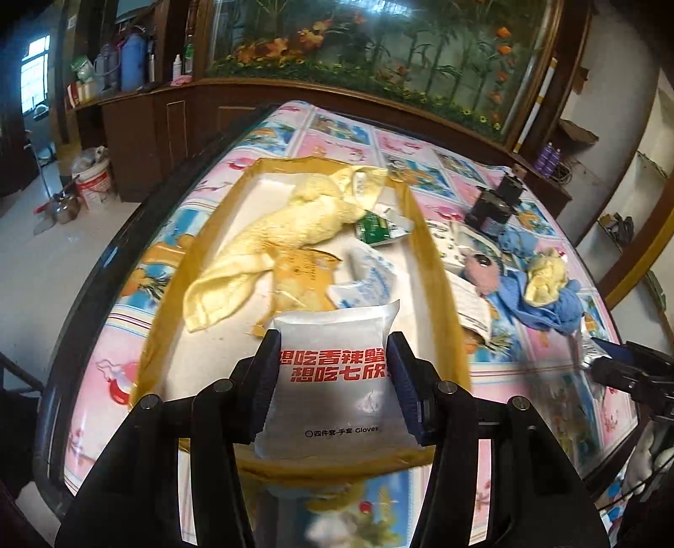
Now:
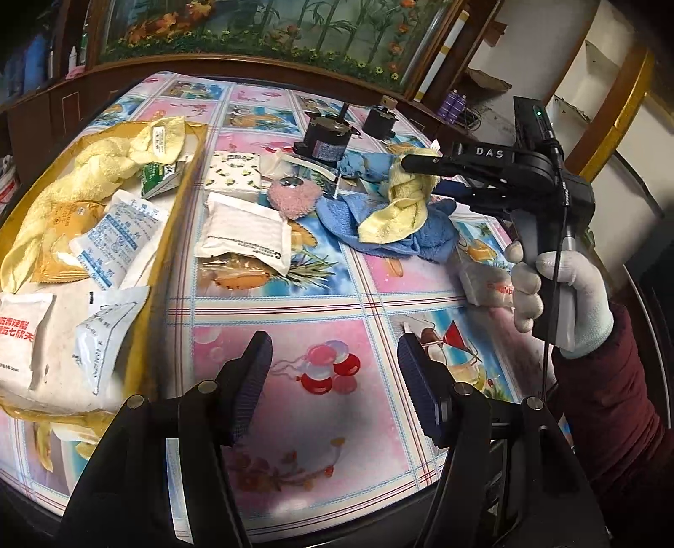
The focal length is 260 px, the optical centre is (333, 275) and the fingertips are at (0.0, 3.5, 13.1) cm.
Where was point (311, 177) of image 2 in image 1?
[488, 253]
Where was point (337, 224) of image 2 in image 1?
[511, 299]
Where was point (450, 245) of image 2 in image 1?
[578, 320]
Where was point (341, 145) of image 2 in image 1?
[505, 223]
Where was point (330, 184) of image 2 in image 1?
[499, 261]
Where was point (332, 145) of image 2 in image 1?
[499, 223]
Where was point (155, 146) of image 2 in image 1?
[356, 191]
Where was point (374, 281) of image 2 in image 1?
[534, 351]
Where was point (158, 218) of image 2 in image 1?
[395, 273]
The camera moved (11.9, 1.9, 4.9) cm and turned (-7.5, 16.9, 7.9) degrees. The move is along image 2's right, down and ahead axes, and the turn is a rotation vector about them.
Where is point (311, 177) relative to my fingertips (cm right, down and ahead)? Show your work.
In image 1: (488, 253)
Lens distortion: too large to triangulate
Depth by eye ≈ 26.7 cm
Right of the camera ≈ -2.4 cm
Down from the camera ≈ -10.6 cm
From the fingertips = (right, down, depth) - fingertips = (-2.4, -10.6, 26.7) - (0.0, 3.5, 13.1) = (-2.4, -14.1, 13.6) cm
Between the fingers? no
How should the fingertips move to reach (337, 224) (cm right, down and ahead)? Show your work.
In image 1: (511, 299)
Lens distortion: too large to triangulate
Depth by eye ≈ 24.5 cm
Right of the camera = (x - centre x) × depth / focal length = (337 - 333) × 24.5 / 260 = 0.4 cm
Down from the camera = (y - centre y) × depth / focal length = (224 - 275) × 24.5 / 260 = -4.8 cm
From the fingertips = (right, down, depth) - fingertips = (0.4, -4.8, 24.5) - (0.0, 3.5, 13.1) = (0.4, -8.3, 11.4) cm
Between the fingers? no
